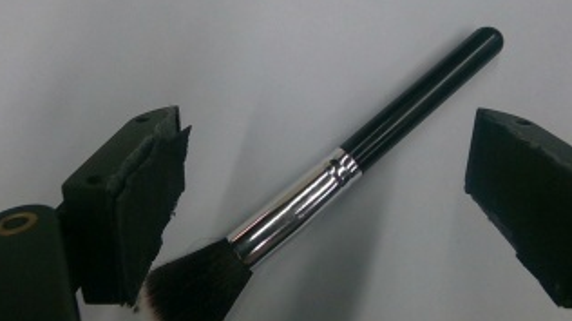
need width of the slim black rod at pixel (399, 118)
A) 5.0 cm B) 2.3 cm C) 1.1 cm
C

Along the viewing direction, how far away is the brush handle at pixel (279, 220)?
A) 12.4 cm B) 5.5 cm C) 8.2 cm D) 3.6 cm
A

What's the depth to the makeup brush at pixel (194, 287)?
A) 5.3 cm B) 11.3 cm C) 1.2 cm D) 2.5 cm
B

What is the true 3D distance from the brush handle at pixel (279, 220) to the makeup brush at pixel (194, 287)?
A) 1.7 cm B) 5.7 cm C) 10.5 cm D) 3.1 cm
D

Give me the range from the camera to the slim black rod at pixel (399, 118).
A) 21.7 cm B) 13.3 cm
B

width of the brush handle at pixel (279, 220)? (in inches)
0.4 in

